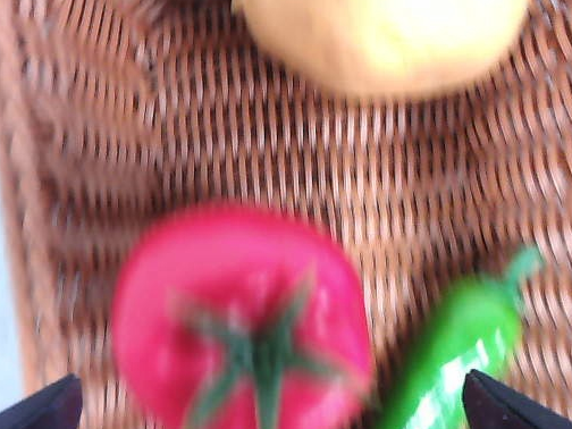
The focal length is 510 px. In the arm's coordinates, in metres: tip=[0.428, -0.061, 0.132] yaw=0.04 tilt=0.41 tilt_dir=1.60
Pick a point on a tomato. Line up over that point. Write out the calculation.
Tomato: pixel (244, 336)
Where the gripper would land: (278, 372)
Offset right in the image ≈ -0.010 m
Offset up in the image ≈ 0.010 m
Image right, in the arm's axes = (cos(yaw), sin(yaw)) = (cos(0.04), sin(0.04)) = (0.999, 0.040)
Image up, in the arm's axes = (-sin(yaw), cos(yaw)) = (-0.040, 0.999)
Move = offset right * image right + offset up * image up = -0.010 * (0.999, 0.040) + 0.010 * (-0.040, 0.999) = (-0.010, 0.010) m
Target = tip + move = (0.428, -0.061) + (-0.010, 0.010) = (0.418, -0.051) m
Distance to move = sqrt((-0.010)^2 + 0.010^2) = 0.014 m
Lined up before the move (within 0.02 m)? 0.014 < 0.02, so yes
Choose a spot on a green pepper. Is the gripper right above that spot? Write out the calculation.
Green pepper: pixel (437, 404)
Where the gripper would land: (278, 372)
Offset right in the image ≈ 0.057 m
Offset up in the image ≈ -0.018 m
Image right, in the arm's axes = (cos(yaw), sin(yaw)) = (cos(0.04), sin(0.04)) = (0.999, 0.040)
Image up, in the arm's axes = (-sin(yaw), cos(yaw)) = (-0.040, 0.999)
Move = offset right * image right + offset up * image up = 0.057 * (0.999, 0.040) + (-0.018) * (-0.040, 0.999) = (0.058, -0.016) m
Target = tip + move = (0.428, -0.061) + (0.058, -0.016) = (0.486, -0.077) m
Distance to move = sqrt(0.058^2 + (-0.016)^2) = 0.060 m
Lined up (within 0.02 m)? 0.060 >= 0.02, so no
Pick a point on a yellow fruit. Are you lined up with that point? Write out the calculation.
Yellow fruit: pixel (386, 35)
Where the gripper would land: (278, 372)
Offset right in the image ≈ 0.034 m
Offset up in the image ≈ 0.100 m
Image right, in the arm's axes = (cos(yaw), sin(yaw)) = (cos(0.04), sin(0.04)) = (0.999, 0.040)
Image up, in the arm's axes = (-sin(yaw), cos(yaw)) = (-0.040, 0.999)
Move = offset right * image right + offset up * image up = 0.034 * (0.999, 0.040) + 0.100 * (-0.040, 0.999) = (0.030, 0.101) m
Target = tip + move = (0.428, -0.061) + (0.030, 0.101) = (0.458, 0.040) m
Distance to move = sqrt(0.030^2 + 0.101^2) = 0.105 m
Lined up (within 0.02 m)? 0.105 >= 0.02, so no
